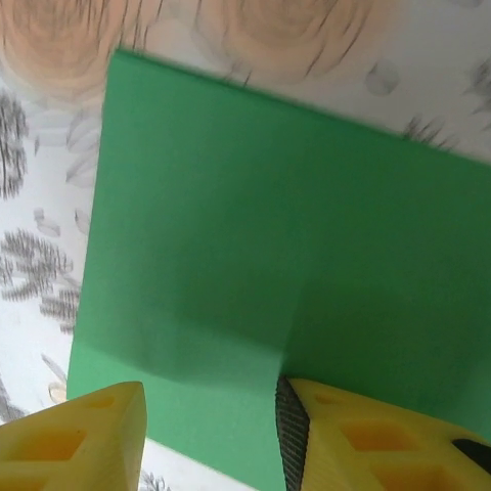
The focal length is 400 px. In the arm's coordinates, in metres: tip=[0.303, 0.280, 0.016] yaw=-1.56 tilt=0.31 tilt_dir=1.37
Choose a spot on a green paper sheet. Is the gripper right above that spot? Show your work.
Green paper sheet: pixel (272, 235)
Where the gripper would land: (218, 386)
Gap right in the picture ≈ 0.011 m
Gap up in the picture ≈ 0.040 m
Picture right, in the arm's axes = (cos(yaw), sin(yaw)) = (cos(-1.56), sin(-1.56)) = (0.011, -1.000)
Picture up, in the arm's axes = (-sin(yaw), cos(yaw)) = (1.000, 0.011)
Move = gap right · picture right + gap up · picture up = 0.011 · (0.011, -1.000) + 0.040 · (1.000, 0.011) = (0.040, -0.011) m
New position = tip + move = (0.303, 0.280) + (0.040, -0.011) = (0.343, 0.269) m
Length of the move = √(0.040² + (-0.011)²) = 0.041 m
Lined up (within 0.02 m)? 0.041 ≥ 0.02, so no
